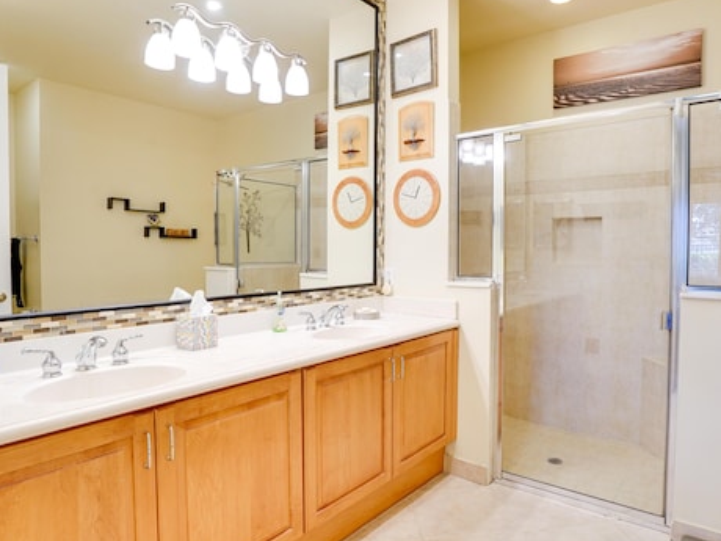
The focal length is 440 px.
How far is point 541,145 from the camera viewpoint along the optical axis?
2718mm

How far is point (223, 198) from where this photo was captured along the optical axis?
2.12 metres

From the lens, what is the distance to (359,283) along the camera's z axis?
265 cm

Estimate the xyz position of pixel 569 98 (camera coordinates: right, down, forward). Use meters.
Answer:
(1.44, -1.18, 2.84)

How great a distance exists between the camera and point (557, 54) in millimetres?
2894

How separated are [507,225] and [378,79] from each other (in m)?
1.19

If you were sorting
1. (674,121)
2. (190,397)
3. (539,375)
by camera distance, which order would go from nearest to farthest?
(190,397) < (674,121) < (539,375)

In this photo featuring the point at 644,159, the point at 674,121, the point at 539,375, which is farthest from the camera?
the point at 539,375

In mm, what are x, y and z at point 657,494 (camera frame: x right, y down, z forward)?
(1501, 1132, 2059)

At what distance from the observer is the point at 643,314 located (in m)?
2.48

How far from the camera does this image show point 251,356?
1.63 metres

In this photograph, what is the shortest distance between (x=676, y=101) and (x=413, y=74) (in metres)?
1.39

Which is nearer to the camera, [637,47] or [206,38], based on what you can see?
[206,38]

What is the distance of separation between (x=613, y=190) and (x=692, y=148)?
766 millimetres

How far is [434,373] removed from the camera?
2.27 m

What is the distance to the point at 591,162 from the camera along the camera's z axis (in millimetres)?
2647

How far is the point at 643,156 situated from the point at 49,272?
2914mm

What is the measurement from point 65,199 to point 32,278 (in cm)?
30

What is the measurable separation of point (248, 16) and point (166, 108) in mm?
649

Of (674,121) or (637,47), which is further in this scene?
(637,47)

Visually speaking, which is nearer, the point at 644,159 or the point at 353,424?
the point at 353,424

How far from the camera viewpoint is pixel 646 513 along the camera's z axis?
76.5 inches

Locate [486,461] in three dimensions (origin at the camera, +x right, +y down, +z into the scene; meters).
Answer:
(0.70, 1.05, 2.35)
